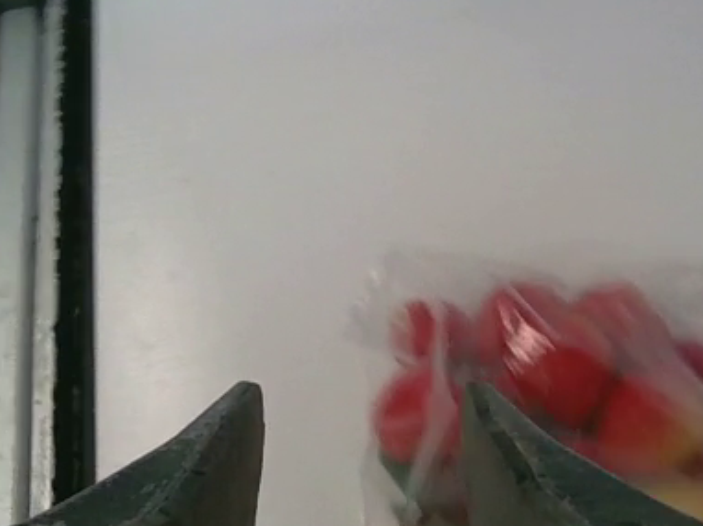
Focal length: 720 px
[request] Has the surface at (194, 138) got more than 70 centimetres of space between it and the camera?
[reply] No.
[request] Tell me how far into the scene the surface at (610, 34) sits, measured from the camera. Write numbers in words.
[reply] Forty-two centimetres.
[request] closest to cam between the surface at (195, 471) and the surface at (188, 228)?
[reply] The surface at (195, 471).
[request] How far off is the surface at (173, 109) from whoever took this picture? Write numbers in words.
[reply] Forty-three centimetres.
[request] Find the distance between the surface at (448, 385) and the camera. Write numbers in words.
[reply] Twenty-seven centimetres.
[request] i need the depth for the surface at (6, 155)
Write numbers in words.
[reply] Forty-three centimetres.
